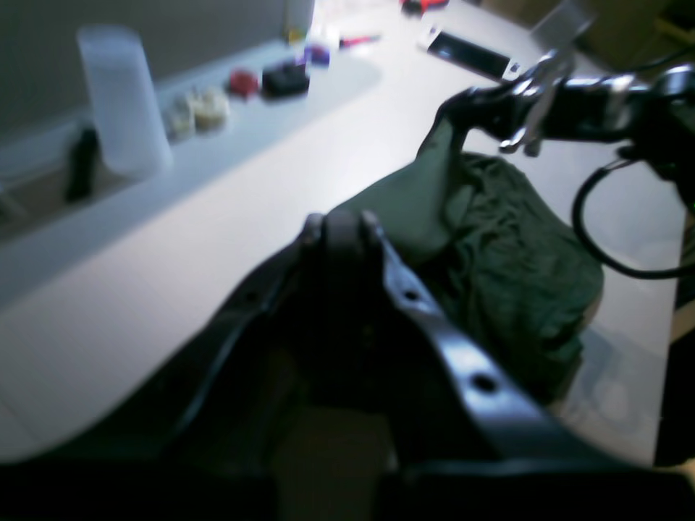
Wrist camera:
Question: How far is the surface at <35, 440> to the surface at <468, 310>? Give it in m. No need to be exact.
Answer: Somewhere around 0.40m.

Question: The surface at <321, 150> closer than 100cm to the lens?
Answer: Yes.

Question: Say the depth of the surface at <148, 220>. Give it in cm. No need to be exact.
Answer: Depth: 43cm.

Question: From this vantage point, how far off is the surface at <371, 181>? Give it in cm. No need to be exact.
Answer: The camera is 54cm from the surface at <371, 181>.

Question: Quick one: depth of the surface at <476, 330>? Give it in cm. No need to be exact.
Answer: Maybe 40cm.

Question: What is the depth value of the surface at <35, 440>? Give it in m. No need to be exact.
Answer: Close to 0.29m.

